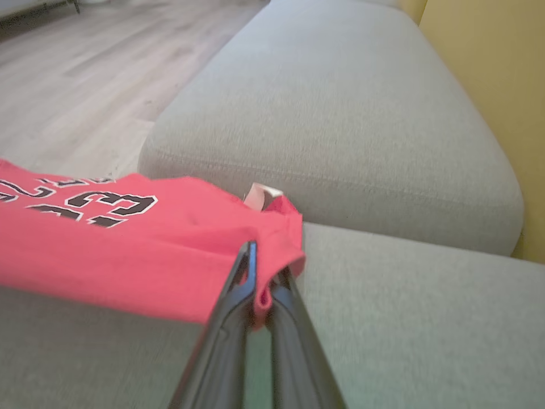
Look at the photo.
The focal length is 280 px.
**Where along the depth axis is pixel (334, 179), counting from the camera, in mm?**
361mm.

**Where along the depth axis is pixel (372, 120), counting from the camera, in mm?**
418mm.

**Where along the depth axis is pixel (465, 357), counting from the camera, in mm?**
171mm.

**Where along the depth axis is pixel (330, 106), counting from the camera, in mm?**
433mm.

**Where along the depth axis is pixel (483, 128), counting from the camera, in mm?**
459mm.

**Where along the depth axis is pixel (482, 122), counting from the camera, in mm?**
481mm.

